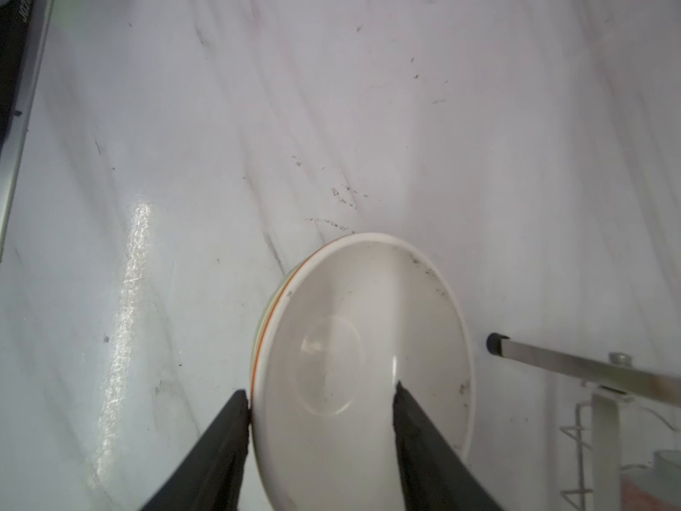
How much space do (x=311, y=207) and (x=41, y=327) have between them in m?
0.180

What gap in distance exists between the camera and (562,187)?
266 millimetres

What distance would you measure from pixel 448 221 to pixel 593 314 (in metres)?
0.154

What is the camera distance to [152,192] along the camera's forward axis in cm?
17.8

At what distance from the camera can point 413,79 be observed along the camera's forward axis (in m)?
0.233

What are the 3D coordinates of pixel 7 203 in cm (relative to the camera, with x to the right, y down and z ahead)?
(-20.3, -3.0, 15.8)

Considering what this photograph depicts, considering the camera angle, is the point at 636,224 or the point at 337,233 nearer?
the point at 337,233

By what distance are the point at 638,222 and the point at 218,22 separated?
397 mm

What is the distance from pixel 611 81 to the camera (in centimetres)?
28.8

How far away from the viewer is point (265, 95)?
7.89 inches

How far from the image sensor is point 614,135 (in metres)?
0.285

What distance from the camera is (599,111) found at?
28.2cm

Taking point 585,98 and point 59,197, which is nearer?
point 59,197

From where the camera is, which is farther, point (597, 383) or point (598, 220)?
point (598, 220)

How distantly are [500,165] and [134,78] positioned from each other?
286mm

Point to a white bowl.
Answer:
[363, 337]

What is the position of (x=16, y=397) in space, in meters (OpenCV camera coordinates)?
(-0.188, 0.077, 0.155)

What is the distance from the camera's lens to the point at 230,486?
3.10 inches
